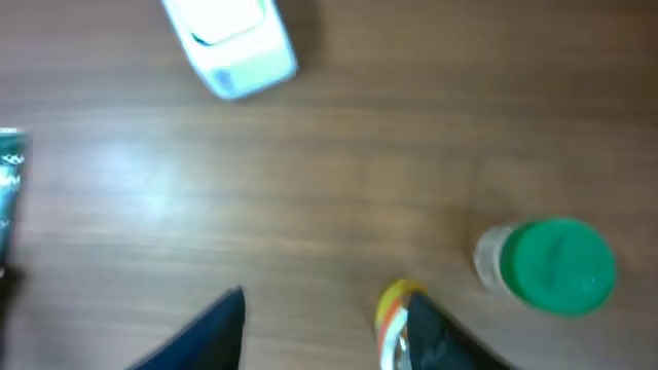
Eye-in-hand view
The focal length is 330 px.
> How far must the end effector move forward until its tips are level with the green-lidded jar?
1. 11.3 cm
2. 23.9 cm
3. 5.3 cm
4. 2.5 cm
1. 11.3 cm
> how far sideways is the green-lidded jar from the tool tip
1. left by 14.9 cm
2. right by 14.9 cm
2. right by 14.9 cm
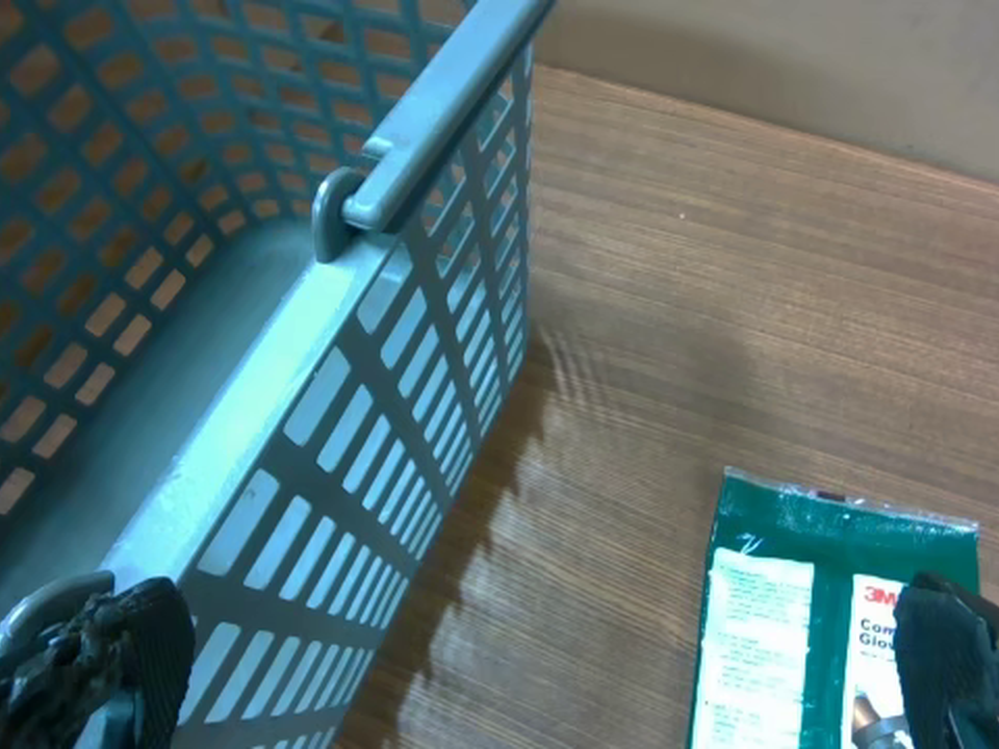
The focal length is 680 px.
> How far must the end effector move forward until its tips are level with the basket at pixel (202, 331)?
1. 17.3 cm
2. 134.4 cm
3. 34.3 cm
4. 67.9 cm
3. 34.3 cm
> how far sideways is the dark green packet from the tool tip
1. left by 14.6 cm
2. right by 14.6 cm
2. right by 14.6 cm
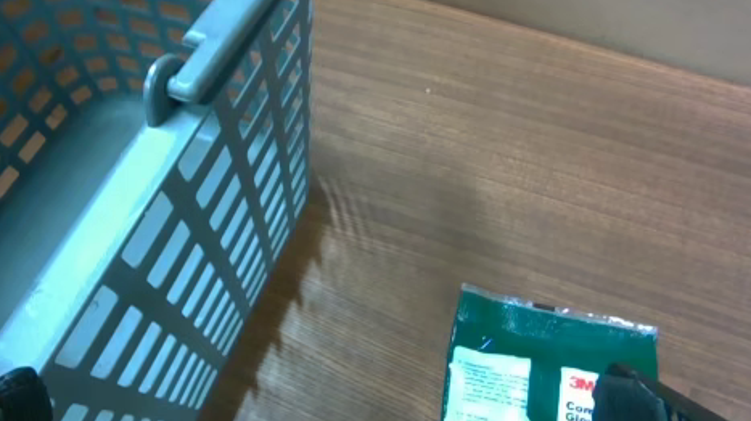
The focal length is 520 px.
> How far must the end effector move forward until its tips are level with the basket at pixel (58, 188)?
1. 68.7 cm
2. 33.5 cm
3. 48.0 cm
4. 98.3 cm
2. 33.5 cm
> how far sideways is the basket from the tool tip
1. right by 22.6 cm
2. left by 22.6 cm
2. left by 22.6 cm
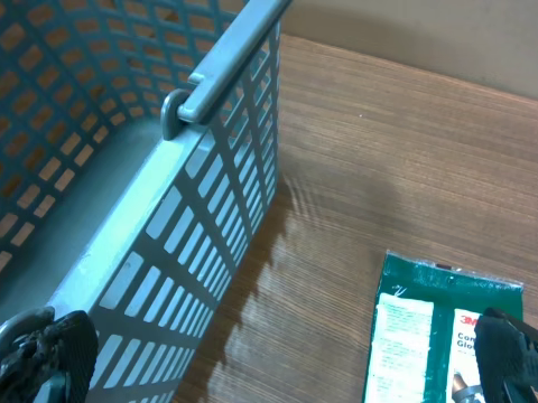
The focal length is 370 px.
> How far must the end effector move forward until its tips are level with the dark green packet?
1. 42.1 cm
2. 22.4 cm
2. 22.4 cm
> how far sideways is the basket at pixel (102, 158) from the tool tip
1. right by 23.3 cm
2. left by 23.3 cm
2. left by 23.3 cm
